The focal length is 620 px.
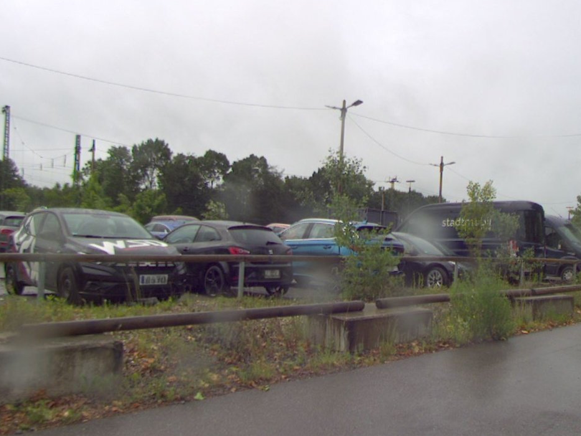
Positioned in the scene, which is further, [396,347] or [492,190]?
[492,190]

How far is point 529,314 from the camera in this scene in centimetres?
929

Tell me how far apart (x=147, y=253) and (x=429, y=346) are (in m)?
4.08

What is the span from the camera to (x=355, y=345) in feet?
22.4

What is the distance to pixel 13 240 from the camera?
1095 cm

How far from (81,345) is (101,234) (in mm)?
4884

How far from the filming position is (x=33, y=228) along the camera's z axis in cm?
1078

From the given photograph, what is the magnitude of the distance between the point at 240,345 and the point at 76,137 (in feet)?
192

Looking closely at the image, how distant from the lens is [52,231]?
9.53 m

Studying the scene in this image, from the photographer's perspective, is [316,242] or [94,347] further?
[316,242]

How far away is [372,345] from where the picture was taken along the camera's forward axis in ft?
23.6

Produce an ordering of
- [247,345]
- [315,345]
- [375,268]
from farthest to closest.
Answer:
1. [375,268]
2. [315,345]
3. [247,345]

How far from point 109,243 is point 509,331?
578 cm

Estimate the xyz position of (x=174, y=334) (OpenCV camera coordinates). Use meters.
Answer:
(-1.27, 1.24, 6.89)

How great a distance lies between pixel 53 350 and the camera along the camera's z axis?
4.84 metres

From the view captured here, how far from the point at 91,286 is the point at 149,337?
7.77ft

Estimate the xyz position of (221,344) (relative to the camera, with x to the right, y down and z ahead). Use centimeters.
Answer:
(-71, 126, 639)

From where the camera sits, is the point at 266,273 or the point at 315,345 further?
the point at 266,273

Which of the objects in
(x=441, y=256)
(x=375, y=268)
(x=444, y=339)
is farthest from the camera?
(x=441, y=256)

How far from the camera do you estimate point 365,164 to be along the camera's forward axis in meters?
11.4

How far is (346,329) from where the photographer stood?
7.01m

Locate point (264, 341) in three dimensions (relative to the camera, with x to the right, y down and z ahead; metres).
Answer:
(-0.29, 1.36, 7.02)

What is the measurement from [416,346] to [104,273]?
171 inches
